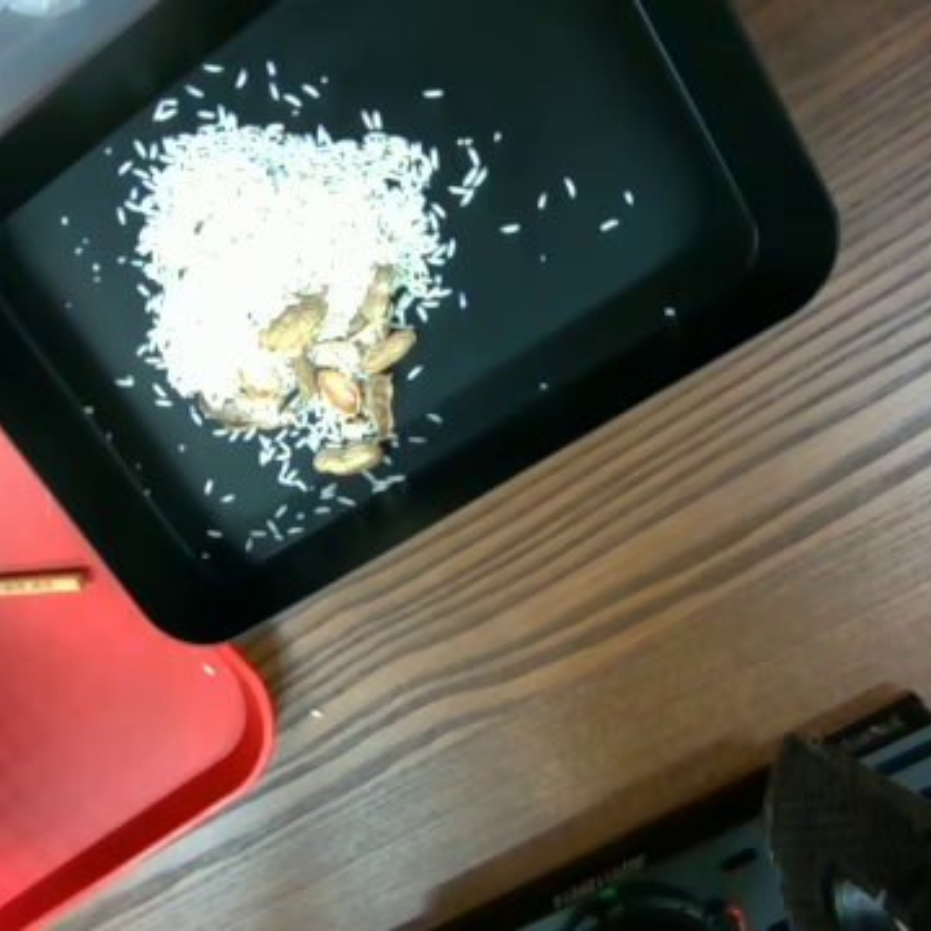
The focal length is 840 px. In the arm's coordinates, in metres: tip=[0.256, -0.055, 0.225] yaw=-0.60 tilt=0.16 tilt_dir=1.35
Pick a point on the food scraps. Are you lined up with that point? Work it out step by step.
Food scraps: at (293, 259)
Spot straight below the gripper: (402, 386)
Offset right in the picture ≈ -0.040 m
Offset up in the picture ≈ 0.046 m
Picture right, in the arm's axes = (cos(yaw), sin(yaw)) = (cos(-0.60), sin(-0.60)) = (0.825, -0.565)
Picture up, in the arm's axes = (-sin(yaw), cos(yaw)) = (0.565, 0.825)
Move = offset right · picture right + offset up · picture up = -0.040 · (0.825, -0.565) + 0.046 · (0.565, 0.825) = (-0.007, 0.061) m
Target = tip + move = (0.256, -0.055) + (-0.007, 0.061) = (0.249, 0.006) m
Distance to move = √((-0.007)² + 0.061²) = 0.061 m
Lined up (within 0.02 m)? 0.061 ≥ 0.02, so no
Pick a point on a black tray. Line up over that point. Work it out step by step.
Black tray: at (681, 182)
Spot straight below the gripper: (402, 386)
Offset right in the picture ≈ 0.095 m
Offset up in the picture ≈ 0.074 m
Picture right, in the arm's axes = (cos(yaw), sin(yaw)) = (cos(-0.60), sin(-0.60)) = (0.825, -0.565)
Picture up, in the arm's axes = (-sin(yaw), cos(yaw)) = (0.565, 0.825)
Move = offset right · picture right + offset up · picture up = 0.095 · (0.825, -0.565) + 0.074 · (0.565, 0.825) = (0.120, 0.007) m
Target = tip + move = (0.256, -0.055) + (0.120, 0.007) = (0.376, -0.048) m
Distance to move = √(0.120² + 0.007²) = 0.120 m
Already lined up (within 0.02 m)? 0.120 ≥ 0.02, so no
